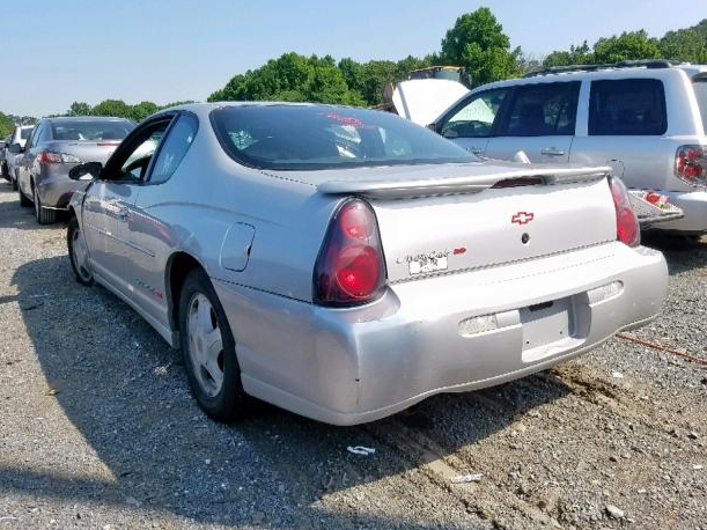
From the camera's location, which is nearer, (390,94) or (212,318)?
(212,318)

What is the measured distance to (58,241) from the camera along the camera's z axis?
326 inches

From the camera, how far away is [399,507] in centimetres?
244

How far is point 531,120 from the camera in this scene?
684cm

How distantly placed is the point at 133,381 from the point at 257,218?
1.62 m

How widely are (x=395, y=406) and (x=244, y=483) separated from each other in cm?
76

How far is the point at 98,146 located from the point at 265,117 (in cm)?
610

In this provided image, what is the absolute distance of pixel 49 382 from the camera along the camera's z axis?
3758 mm

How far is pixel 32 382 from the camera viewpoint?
3.77 m

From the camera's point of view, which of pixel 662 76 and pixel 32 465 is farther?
pixel 662 76

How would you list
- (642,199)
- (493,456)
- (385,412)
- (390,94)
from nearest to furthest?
(385,412) → (493,456) → (642,199) → (390,94)

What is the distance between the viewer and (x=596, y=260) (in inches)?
114

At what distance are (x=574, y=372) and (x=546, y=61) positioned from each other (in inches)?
3193

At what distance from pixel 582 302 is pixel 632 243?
0.63 metres

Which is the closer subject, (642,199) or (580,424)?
(580,424)

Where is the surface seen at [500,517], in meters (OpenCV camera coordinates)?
(0.55, 0.94, 2.37)

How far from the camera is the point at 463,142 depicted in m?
7.38

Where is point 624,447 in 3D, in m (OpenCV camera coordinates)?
(1.19, 0.80, 2.81)

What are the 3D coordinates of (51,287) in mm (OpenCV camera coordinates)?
(-2760, 206, 5851)

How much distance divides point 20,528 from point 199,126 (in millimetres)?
2076

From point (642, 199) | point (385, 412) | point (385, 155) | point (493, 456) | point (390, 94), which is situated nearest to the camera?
point (385, 412)

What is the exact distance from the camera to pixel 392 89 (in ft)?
39.7

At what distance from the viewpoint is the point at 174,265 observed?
134 inches
